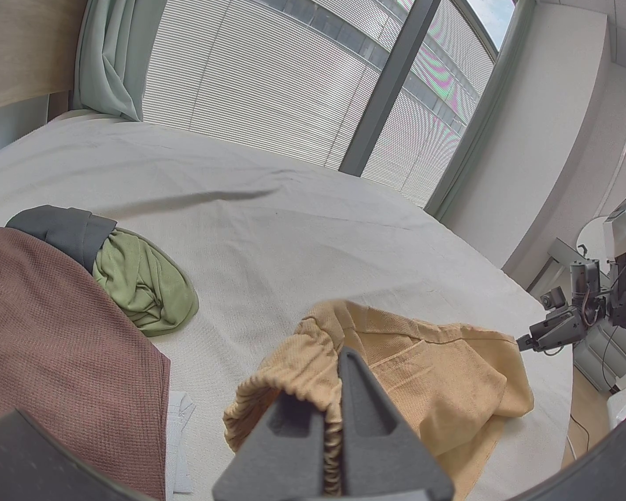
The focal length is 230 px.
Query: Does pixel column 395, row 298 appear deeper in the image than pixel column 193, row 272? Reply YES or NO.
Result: YES.
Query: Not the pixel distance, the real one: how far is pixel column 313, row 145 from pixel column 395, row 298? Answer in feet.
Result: 3.8
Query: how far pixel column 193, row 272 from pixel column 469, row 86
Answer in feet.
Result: 7.5
